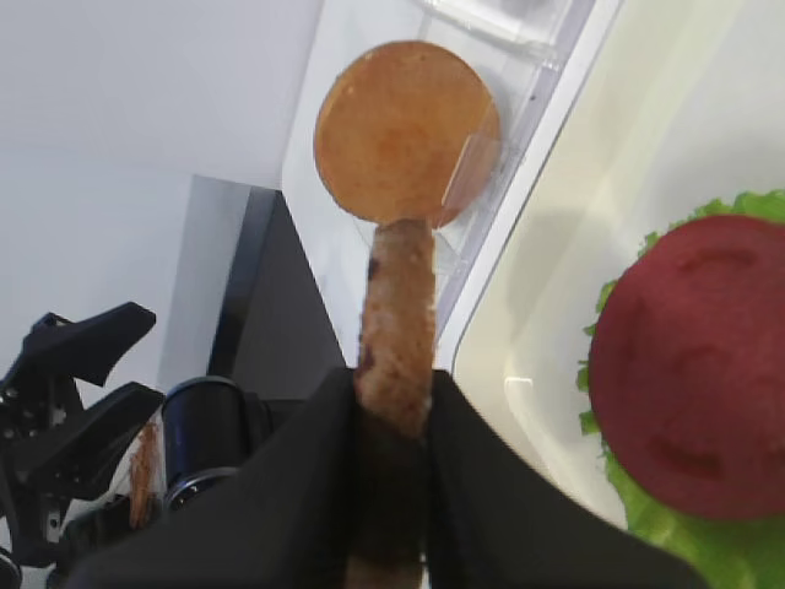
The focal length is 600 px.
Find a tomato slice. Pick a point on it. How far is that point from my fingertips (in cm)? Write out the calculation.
Where the fingertips would meet: pixel (393, 398), depth ≈ 12.2 cm
Tomato slice: pixel (688, 355), depth ≈ 17.5 cm
Forward = object depth - fingertip depth = 17.5 - 12.2 = 5.3 cm
Right of the fingertips ≈ 8.5 cm
Down from the fingertips ≈ -0.2 cm
Straight-line distance = √(forward² + right² + down²) = √(5.3² + 8.5² + (-0.2)²) = 10.0 cm
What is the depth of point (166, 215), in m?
1.16
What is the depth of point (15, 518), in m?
0.31
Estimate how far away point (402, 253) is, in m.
0.11
